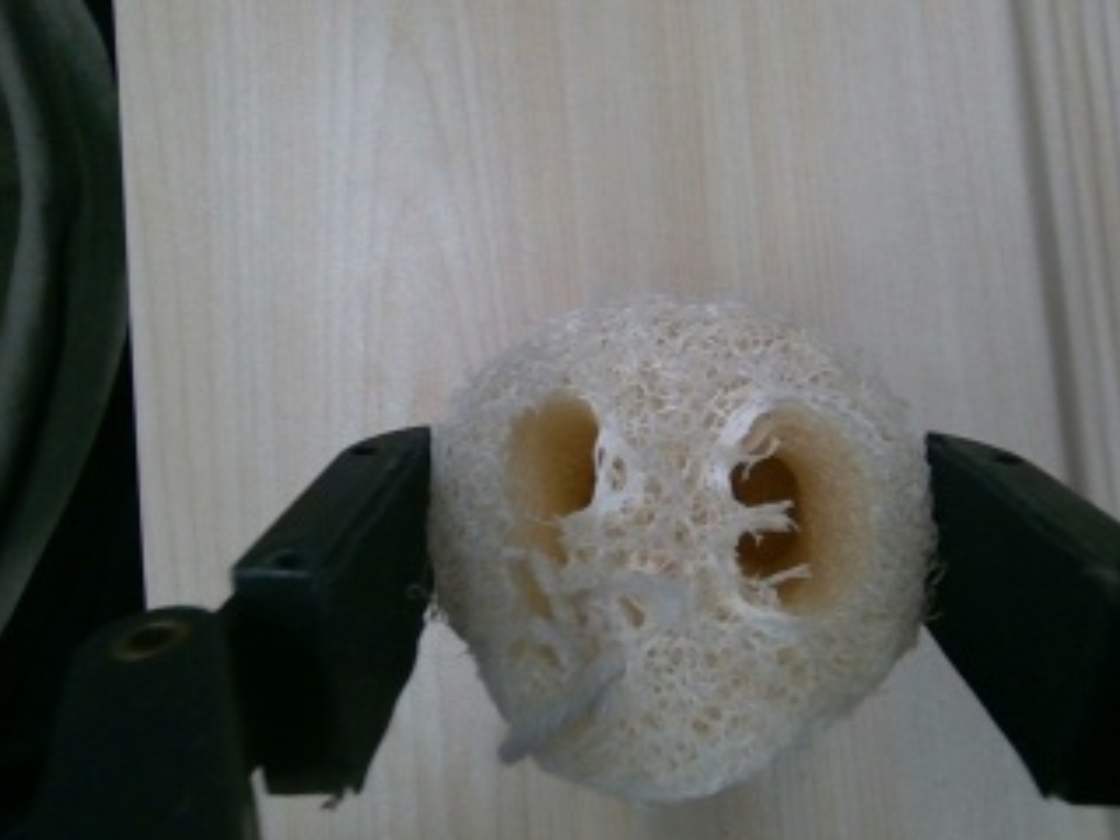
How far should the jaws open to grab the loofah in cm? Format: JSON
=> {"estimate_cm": 5.8}
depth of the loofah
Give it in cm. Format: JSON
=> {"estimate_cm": 8.2}
